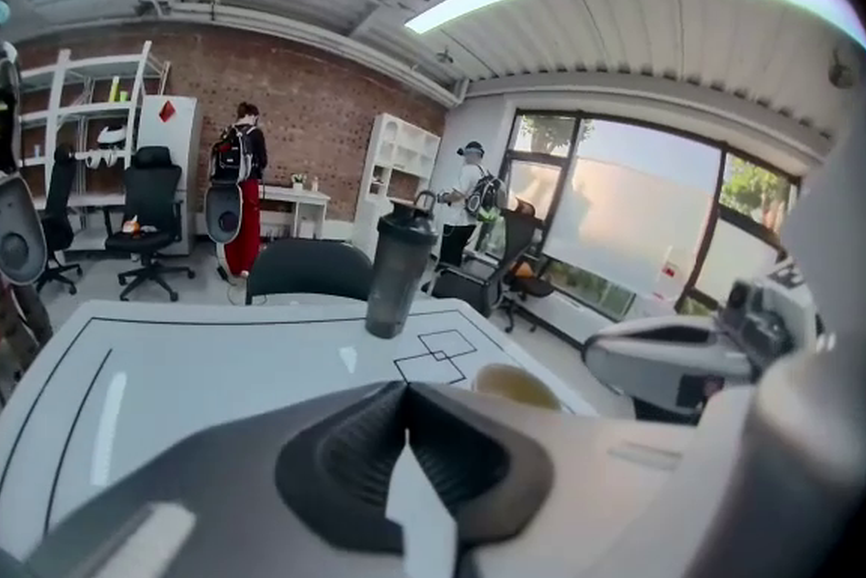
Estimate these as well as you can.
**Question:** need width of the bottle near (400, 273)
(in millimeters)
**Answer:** 81 mm

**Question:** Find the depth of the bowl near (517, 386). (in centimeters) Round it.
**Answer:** 28 cm

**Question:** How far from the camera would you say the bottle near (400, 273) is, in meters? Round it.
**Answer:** 0.33 m

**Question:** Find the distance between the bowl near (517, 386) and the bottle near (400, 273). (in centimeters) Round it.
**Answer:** 23 cm

